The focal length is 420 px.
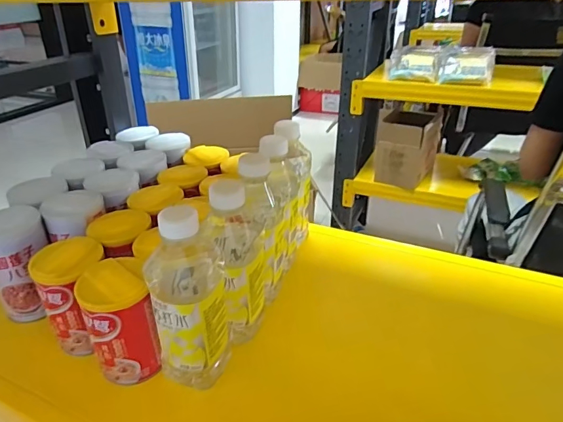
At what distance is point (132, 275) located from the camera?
0.357 m

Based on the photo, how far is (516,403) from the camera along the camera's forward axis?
0.360 metres

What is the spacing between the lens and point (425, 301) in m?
0.468

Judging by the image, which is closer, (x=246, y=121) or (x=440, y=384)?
(x=440, y=384)

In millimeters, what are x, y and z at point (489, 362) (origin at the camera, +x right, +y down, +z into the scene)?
(187, 136, 394)

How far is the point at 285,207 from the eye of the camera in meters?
0.458

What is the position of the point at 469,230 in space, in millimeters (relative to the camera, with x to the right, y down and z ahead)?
(518, 55, 1206)

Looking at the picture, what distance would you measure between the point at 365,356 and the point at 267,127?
139.1 cm

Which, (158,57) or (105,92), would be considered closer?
(105,92)

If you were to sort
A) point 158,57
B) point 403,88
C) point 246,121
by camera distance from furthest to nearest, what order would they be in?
point 158,57, point 246,121, point 403,88

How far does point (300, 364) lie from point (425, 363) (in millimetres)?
119

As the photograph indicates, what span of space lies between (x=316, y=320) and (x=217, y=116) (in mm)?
1449

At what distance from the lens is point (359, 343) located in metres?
0.444

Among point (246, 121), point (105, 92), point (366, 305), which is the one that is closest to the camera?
point (366, 305)

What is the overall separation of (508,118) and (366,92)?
3.594 ft

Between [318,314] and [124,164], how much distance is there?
0.315 m

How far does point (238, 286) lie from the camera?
1.254 feet

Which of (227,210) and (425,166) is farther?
(425,166)

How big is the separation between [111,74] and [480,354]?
598 millimetres

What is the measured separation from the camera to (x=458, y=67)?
50.84 inches

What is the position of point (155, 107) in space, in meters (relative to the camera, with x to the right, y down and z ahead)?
(-0.550, -0.450, 1.818)

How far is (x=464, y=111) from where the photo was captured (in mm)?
1963

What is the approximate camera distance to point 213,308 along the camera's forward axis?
35.0cm
